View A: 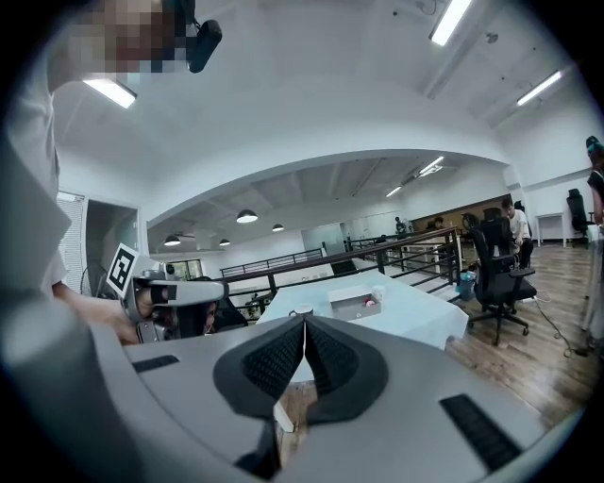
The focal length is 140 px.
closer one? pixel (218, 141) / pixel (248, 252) pixel (218, 141)
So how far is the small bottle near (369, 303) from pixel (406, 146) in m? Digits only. 2.09
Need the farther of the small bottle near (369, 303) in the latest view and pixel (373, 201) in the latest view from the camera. pixel (373, 201) in the latest view
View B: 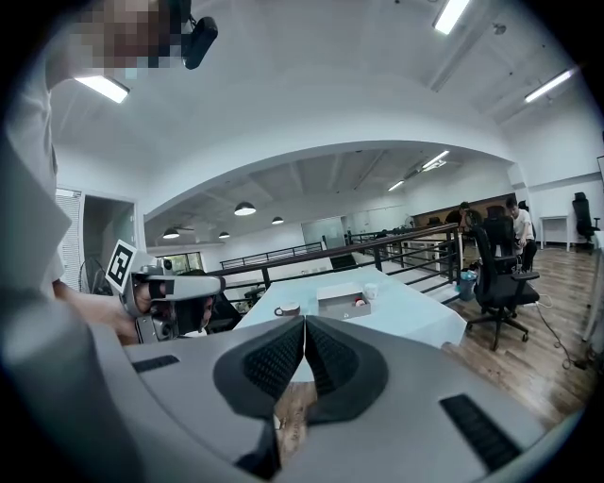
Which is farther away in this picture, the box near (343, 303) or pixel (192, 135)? pixel (192, 135)
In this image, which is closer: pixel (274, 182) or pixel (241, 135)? pixel (241, 135)
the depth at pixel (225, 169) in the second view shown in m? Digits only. 1.51
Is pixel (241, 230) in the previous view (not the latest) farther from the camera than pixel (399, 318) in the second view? Yes
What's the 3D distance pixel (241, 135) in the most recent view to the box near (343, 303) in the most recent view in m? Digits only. 2.14
